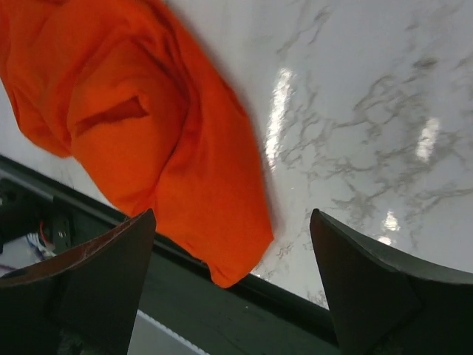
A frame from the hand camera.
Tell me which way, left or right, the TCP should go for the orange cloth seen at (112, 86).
left
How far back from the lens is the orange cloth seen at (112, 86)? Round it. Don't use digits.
twenty-six centimetres
